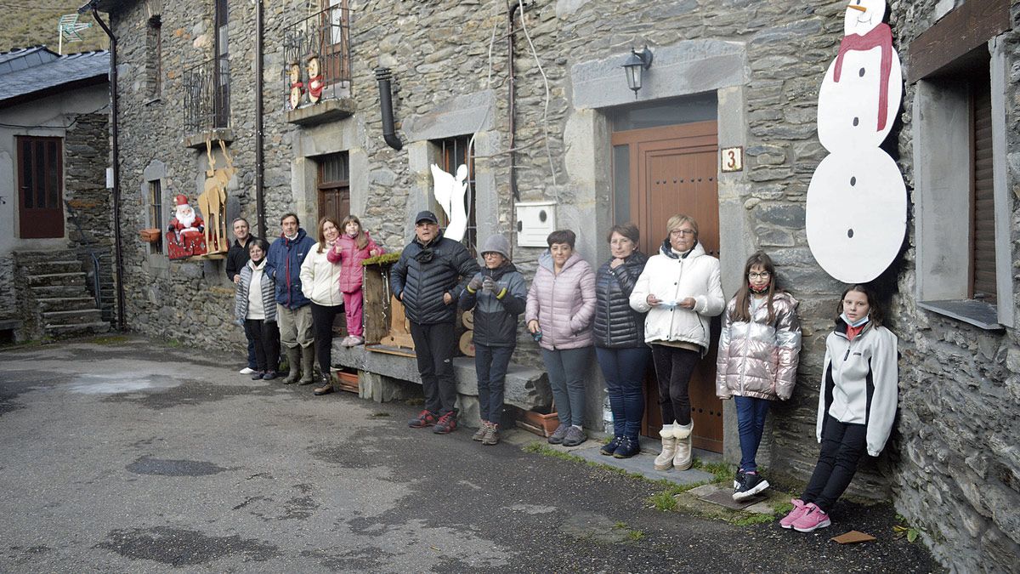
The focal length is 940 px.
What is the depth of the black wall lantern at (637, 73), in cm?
634.8
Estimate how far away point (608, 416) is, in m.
6.926
